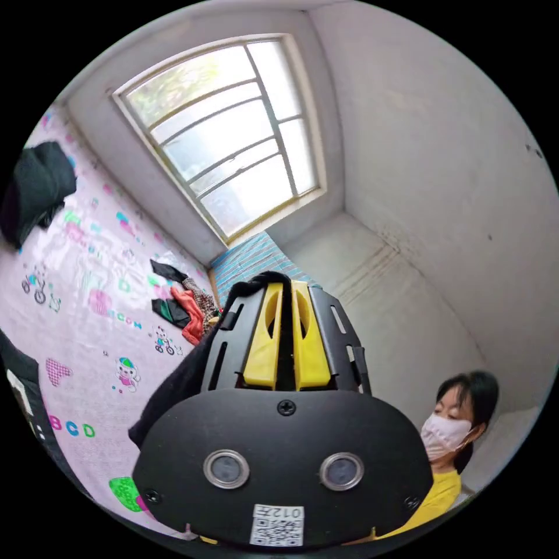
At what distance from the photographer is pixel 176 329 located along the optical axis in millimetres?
921

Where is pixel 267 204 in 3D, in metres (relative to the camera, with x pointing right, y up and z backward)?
(-0.195, 1.116, -2.120)

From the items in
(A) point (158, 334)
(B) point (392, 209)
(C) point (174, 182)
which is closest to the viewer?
(A) point (158, 334)

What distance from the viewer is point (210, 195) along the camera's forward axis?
1646mm

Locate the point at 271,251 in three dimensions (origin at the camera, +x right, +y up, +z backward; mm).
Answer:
(-120, 371, -1847)

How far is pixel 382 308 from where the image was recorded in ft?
5.557

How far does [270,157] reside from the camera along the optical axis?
163.7cm

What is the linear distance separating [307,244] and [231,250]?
1.125m

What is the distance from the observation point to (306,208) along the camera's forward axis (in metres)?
2.218

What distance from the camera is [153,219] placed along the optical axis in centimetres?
129.0

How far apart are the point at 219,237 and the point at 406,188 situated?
2307 mm

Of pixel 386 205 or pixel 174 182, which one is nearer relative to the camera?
pixel 174 182

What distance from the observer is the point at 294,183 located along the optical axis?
2054 mm

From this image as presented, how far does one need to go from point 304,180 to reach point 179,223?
5.868ft

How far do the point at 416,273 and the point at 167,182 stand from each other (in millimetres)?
3055

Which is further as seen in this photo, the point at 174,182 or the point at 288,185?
the point at 288,185

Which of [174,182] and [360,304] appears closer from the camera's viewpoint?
[174,182]

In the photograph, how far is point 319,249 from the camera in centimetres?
232.3

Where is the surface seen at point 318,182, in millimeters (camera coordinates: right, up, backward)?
(571, 1558, -2194)

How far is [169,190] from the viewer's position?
120.4 cm

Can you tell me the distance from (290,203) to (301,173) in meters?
0.477

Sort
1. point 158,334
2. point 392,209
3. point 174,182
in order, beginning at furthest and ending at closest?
point 392,209 > point 174,182 > point 158,334

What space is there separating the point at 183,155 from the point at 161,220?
71.5cm
